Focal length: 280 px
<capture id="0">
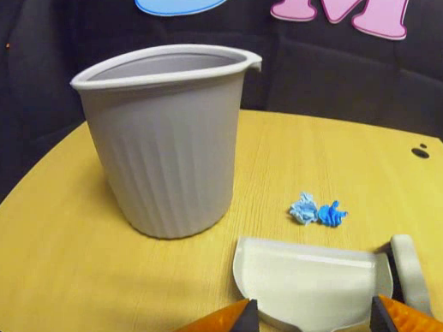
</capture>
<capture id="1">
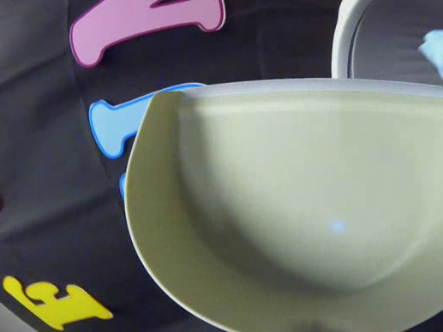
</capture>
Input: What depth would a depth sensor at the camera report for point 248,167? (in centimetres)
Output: 14.7
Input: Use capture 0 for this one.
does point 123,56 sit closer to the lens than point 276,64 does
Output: yes
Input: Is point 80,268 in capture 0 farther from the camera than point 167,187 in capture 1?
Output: yes
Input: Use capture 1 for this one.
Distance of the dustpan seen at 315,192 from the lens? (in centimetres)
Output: 13.3
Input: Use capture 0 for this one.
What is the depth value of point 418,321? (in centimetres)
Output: 7.7
